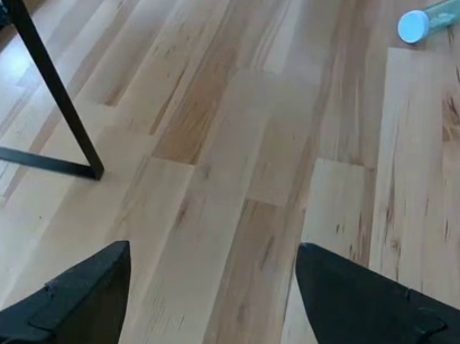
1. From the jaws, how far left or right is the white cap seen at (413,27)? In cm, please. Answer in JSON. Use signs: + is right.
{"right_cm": 19.0}
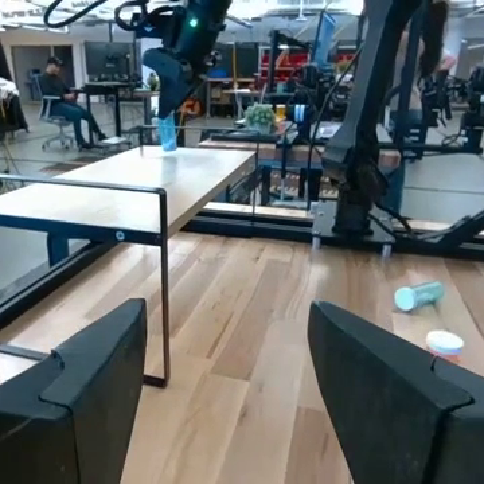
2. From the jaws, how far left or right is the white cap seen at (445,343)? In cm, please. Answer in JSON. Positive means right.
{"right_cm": 18.5}
